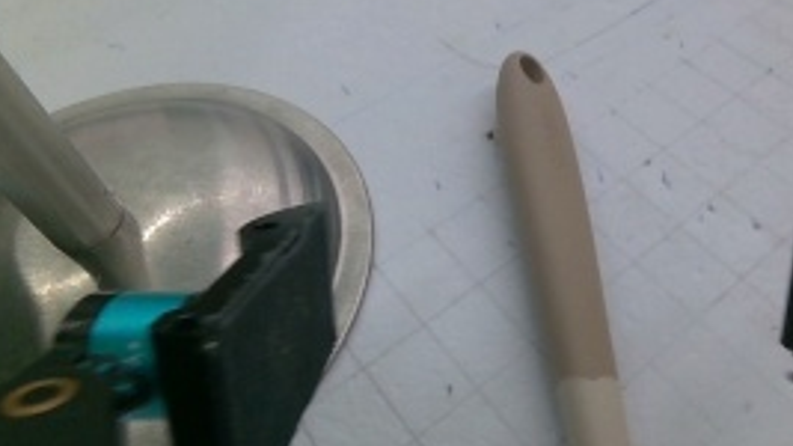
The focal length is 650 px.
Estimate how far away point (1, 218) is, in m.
0.184
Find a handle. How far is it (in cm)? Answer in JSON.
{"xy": [565, 304], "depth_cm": 17.2}
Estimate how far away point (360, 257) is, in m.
0.187
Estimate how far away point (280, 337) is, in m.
0.081
